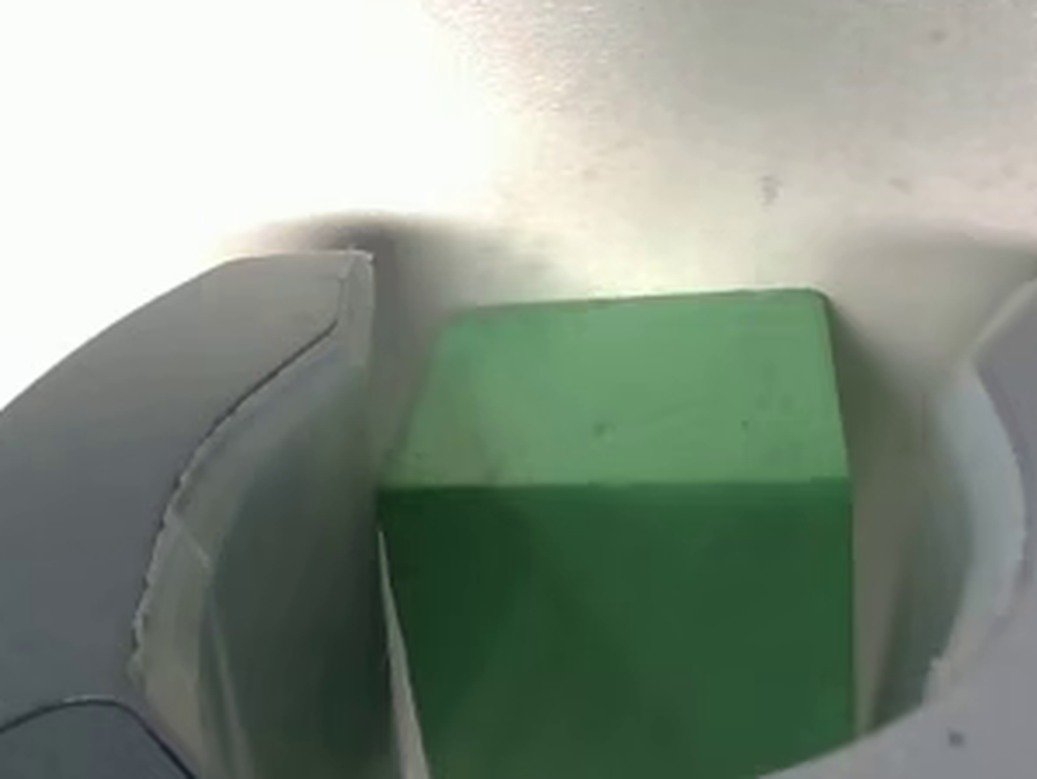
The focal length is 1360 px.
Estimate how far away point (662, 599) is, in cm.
11.6
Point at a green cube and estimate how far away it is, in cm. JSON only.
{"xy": [617, 488], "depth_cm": 11.3}
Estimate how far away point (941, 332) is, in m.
0.141
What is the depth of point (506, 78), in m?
0.140
